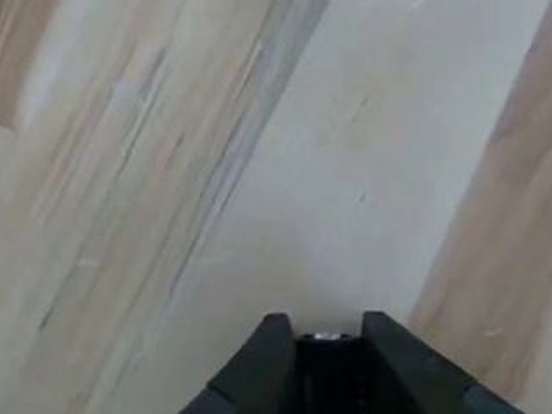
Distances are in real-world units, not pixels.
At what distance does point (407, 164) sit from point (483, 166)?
1.6 cm

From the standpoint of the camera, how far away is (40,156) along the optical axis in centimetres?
11.4

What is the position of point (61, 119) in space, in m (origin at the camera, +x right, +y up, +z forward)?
(-0.044, 0.018, 0.115)

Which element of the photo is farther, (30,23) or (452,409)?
(30,23)

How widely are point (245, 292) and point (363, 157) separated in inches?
1.46

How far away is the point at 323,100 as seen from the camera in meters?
0.12

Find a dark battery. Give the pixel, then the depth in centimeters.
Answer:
(328, 407), 9.6 centimeters

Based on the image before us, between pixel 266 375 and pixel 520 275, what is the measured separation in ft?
0.22

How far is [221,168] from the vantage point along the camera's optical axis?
4.56 inches

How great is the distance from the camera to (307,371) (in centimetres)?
9.8

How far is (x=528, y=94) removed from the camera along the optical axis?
4.85 inches

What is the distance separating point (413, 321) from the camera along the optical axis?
0.370 ft

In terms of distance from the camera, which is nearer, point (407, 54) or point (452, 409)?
point (452, 409)

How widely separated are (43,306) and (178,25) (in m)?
0.07

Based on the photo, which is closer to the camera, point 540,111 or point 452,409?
point 452,409

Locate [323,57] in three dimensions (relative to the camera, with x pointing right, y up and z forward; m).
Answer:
(0.010, 0.032, 0.121)

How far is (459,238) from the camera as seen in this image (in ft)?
0.38

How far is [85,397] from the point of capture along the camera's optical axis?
0.11m
